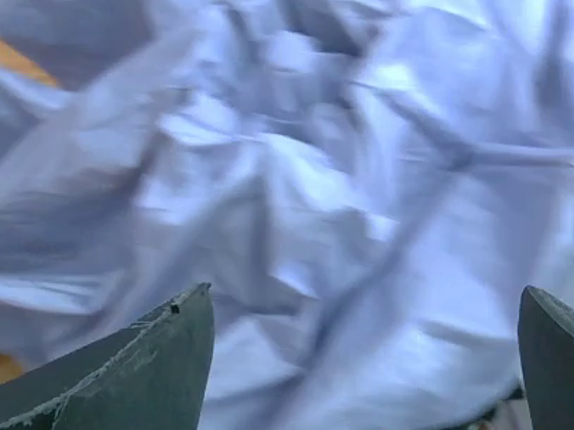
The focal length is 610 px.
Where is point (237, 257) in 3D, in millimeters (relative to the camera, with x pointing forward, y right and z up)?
(275, -21, -19)

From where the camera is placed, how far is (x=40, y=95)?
38.1 centimetres

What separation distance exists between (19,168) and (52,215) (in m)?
0.029

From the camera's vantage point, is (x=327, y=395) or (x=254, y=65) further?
(x=254, y=65)

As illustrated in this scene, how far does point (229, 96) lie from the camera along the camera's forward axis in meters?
0.290

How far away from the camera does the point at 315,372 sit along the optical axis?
272mm

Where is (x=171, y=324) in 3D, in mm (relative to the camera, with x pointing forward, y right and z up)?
(118, -21, -21)

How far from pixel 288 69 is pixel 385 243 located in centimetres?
9.1

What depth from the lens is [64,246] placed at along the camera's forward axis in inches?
13.14

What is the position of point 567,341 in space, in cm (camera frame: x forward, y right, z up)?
(10.6, 5.2, -2.3)

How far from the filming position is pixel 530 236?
0.831 ft

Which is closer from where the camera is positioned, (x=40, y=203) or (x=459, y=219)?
(x=459, y=219)

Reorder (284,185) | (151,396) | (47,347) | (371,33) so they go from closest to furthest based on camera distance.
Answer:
(151,396), (284,185), (371,33), (47,347)

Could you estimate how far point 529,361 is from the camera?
13.2 centimetres

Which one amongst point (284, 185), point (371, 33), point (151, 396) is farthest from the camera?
point (371, 33)

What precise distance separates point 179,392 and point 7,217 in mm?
239

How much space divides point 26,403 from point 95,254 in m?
0.253

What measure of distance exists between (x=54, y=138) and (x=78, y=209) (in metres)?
0.036

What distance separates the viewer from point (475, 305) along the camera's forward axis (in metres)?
0.255

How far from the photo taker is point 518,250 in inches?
10.06

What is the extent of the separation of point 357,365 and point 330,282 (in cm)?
3.8

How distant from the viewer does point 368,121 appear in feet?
0.851
